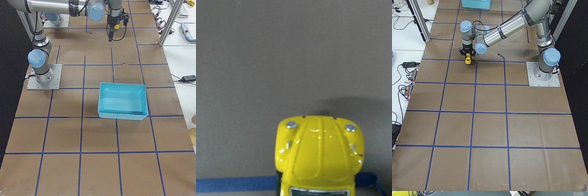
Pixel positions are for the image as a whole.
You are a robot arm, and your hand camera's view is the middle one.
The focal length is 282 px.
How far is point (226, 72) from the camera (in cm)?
18.8
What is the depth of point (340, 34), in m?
0.182
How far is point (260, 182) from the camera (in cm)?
19.5
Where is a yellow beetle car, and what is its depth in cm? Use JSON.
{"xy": [316, 192], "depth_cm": 13.8}
